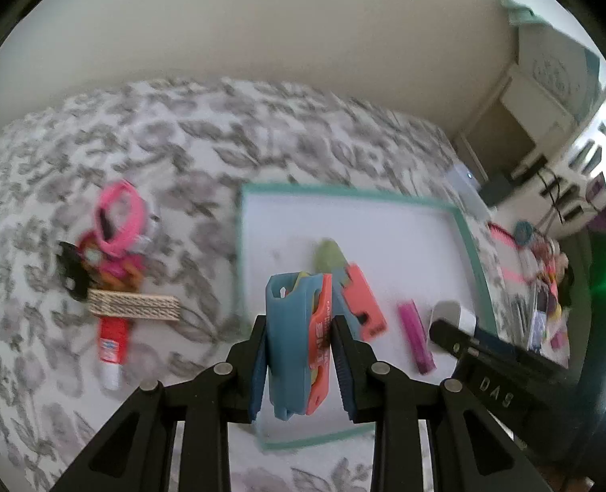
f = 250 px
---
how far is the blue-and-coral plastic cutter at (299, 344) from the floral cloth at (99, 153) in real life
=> Around 36.8cm
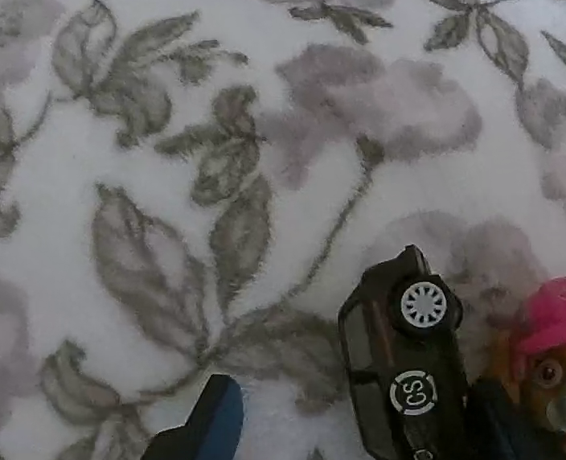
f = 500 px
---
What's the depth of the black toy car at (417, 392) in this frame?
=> Around 9.3cm
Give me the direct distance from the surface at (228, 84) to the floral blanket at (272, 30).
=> Around 2.8cm
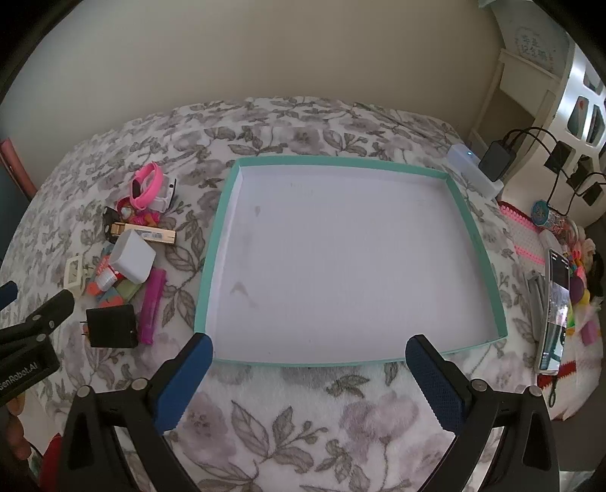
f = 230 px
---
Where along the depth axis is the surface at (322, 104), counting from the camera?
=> Around 40.5cm
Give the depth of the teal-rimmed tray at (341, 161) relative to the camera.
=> Around 27.0cm
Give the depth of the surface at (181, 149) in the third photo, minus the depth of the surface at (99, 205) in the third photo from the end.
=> 16.6cm
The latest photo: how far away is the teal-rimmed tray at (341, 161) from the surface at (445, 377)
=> Around 26.5cm
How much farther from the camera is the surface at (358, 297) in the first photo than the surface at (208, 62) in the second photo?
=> 4.8cm
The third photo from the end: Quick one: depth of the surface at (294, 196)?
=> Around 25.4cm
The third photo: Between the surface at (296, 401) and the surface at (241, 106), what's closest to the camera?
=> The surface at (296, 401)
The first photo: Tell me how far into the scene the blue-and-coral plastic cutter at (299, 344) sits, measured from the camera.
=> Around 9.3cm
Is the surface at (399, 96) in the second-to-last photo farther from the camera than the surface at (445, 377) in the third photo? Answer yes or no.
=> Yes
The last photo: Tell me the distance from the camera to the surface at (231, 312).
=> Around 20.4cm
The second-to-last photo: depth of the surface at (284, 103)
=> Around 15.7cm
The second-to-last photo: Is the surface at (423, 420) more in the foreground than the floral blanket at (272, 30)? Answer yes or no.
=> Yes
